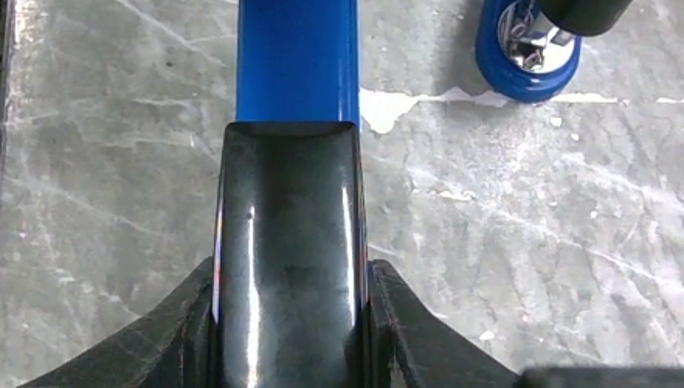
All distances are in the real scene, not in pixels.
Please compute the straight-line distance between the spot at pixel [368, 374] and the spot at pixel [346, 79]. Use a full sentence.
Going straight from the spot at pixel [368, 374] to the spot at pixel [346, 79] covers 6 cm.

How far is it from the spot at pixel [596, 50] over to the spot at pixel [614, 124]? Reply in plain English.
Straight-line distance, the spot at pixel [596, 50] to the spot at pixel [614, 124]: 3 cm.

Is the separation between the spot at pixel [596, 50] and the camera under 50 cm?
yes

Is the spot at pixel [106, 2] out past 40 cm from the camera?
no

Of the spot at pixel [368, 374] and the spot at pixel [614, 124], which has the smaller depth? Use a full sentence.
For the spot at pixel [368, 374] versus the spot at pixel [614, 124], closer to the camera is the spot at pixel [368, 374].

